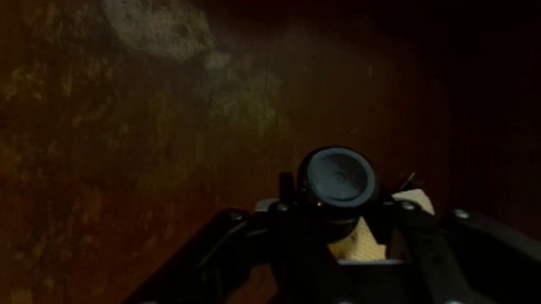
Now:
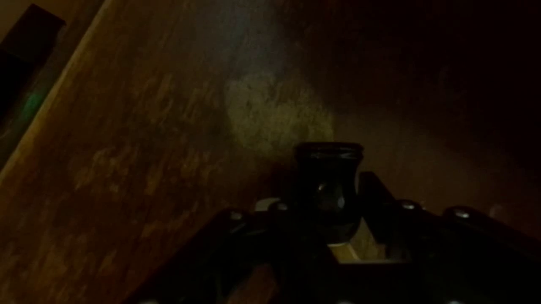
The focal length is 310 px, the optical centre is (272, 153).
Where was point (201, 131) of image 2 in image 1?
[94, 43]
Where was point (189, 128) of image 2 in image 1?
[83, 41]
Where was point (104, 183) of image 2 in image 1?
[28, 92]
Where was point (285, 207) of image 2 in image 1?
on the gripper
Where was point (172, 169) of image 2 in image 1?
[80, 75]
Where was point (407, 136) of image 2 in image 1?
[275, 20]
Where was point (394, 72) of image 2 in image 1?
out of view
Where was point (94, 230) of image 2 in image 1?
[34, 127]
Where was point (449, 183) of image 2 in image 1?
[323, 51]
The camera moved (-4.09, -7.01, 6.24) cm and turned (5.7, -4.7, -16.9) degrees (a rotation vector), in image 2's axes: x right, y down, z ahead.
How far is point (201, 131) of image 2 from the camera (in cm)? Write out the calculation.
Match in image 1: (94, 43)
Lens distortion: small
Corrected for the turn = (94, 43) rotated by (-5.7, 4.7, 16.9) degrees = (163, 40)
Shift in y = 40 − 131 = -91 px
Pixels from centre = 40 − 153 = -113 px
Depth = (focal length × move down − pixels from centre × move ahead) ÷ shift = (310 × (-7.01) − (-113) × 6.24) ÷ (-91) = (-2173.1 − (-705.12)) ÷ (-91) = -1467.98 ÷ (-91) = 16.1 cm
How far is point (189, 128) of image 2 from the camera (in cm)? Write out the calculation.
Match in image 1: (83, 41)
Lens distortion: small
Corrected for the turn = (83, 41) rotated by (-5.7, 4.7, 16.9) degrees = (155, 36)
Shift in y = 36 − 128 = -92 px
Pixels from centre = 36 − 153 = -117 px
Depth = (focal length × move down − pixels from centre × move ahead) ÷ shift = (310 × (-7.01) − (-117) × 6.24) ÷ (-92) = (-2173.1 − (-730.08)) ÷ (-92) = -1443.02 ÷ (-92) = 15.7 cm
